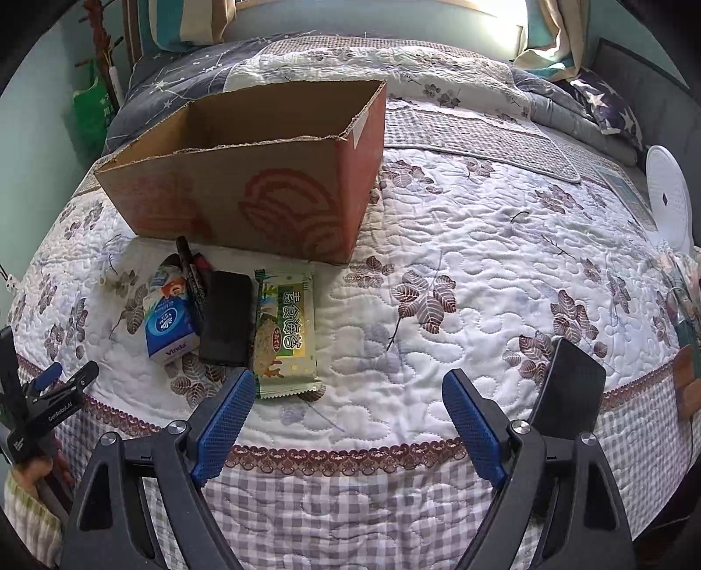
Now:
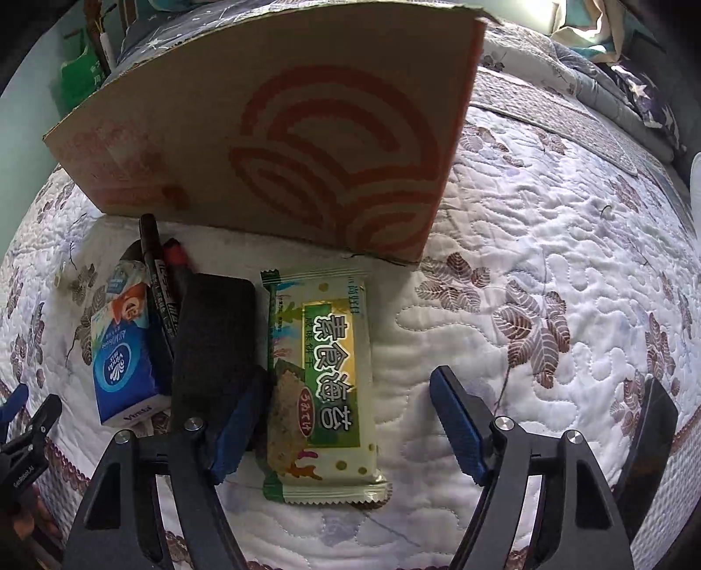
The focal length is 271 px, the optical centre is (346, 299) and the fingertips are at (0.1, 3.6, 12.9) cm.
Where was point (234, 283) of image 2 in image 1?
[239, 277]
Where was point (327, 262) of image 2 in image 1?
[293, 265]
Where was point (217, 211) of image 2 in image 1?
[228, 236]
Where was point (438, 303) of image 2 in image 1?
[356, 284]
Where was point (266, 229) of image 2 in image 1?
[260, 248]
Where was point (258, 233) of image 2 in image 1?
[254, 249]
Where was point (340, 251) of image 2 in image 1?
[301, 259]
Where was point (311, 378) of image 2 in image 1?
[280, 322]
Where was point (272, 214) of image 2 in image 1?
[263, 239]
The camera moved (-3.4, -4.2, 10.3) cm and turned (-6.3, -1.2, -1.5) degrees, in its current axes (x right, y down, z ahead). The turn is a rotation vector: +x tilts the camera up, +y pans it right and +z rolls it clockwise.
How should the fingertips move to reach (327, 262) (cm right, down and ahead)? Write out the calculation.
Same point in image 1: (293, 265)
Lens distortion: small
With the camera's turn undone = (293, 265) rotated by (6.3, 1.2, 1.5) degrees = (299, 233)
Parallax in y = 233 − 262 = -29 px
Pixels from centre = 233 − 299 = -66 px
Depth = (focal length × move down − pixels from centre × move ahead) ÷ parallax = (271 × (-4.2) − (-66) × 10.3) ÷ (-29) = (-1138.2 − (-679.8)) ÷ (-29) = -458.4 ÷ (-29) = 15.8 cm
Right of the camera = (x − centre x) × depth ÷ focal length = (327 − 346) × 15.8 ÷ 271 = -1.1 cm
Down from the camera = (y − centre y) × depth ÷ focal length = (262 − 299) × 15.8 ÷ 271 = -2.2 cm
From the fingertips = (right, down, depth) − fingertips = (-1.1, -2.2, 15.8) − (0.1, 3.6, 12.9) = (-1.2, -5.8, 2.9) cm
Would closing now pinch that exact spot? no
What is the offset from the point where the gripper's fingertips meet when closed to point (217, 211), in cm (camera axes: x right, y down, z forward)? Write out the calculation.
Same point in image 1: (228, 236)
Lens distortion: too large to triangulate
Depth ≈ 15.0 cm
Right of the camera ≈ -8.1 cm
Down from the camera ≈ -5.5 cm
From the fingertips = (right, down, depth) − fingertips = (-8.1, -5.5, 15.0) − (0.1, 3.6, 12.9) = (-8.2, -9.1, 2.1) cm
Would closing now pinch that exact spot? no
